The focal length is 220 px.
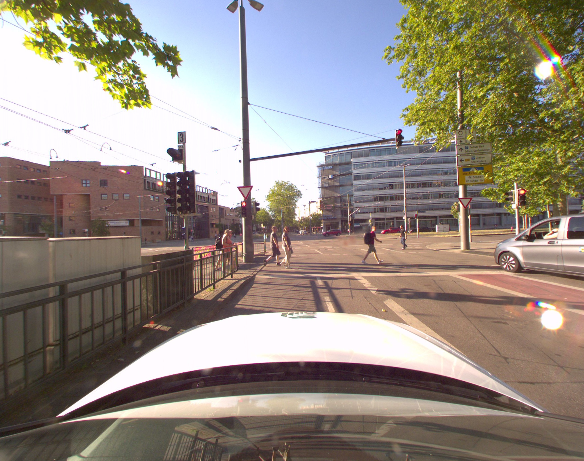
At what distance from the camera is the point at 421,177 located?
202 ft

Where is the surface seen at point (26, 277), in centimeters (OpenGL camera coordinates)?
(-250, -44, -202)

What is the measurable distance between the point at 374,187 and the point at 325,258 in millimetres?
56864

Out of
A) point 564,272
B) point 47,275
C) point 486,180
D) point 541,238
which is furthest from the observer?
point 486,180

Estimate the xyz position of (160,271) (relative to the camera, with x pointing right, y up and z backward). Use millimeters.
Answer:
(-2188, -672, -3527)

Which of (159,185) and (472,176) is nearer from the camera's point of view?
(472,176)

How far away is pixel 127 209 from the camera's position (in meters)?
56.4

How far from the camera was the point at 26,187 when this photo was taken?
2105 inches

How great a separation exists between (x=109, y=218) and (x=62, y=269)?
230 feet

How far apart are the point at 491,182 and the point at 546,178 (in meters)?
2.39

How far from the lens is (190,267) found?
4571 mm

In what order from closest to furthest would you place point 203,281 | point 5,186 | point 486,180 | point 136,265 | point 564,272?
point 136,265, point 203,281, point 564,272, point 486,180, point 5,186

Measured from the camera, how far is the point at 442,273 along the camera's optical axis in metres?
7.28

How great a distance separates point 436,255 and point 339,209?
180 feet

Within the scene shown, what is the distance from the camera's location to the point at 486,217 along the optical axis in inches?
2437

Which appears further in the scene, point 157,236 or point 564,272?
point 157,236

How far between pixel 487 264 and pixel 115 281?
11.8m

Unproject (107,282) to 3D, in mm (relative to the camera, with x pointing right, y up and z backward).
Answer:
(-2446, -685, -2831)

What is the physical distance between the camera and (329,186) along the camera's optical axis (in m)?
66.6

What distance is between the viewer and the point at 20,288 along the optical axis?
198 centimetres

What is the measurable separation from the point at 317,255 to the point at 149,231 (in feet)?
201

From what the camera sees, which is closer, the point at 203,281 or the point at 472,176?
the point at 203,281

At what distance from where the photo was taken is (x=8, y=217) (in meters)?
50.6
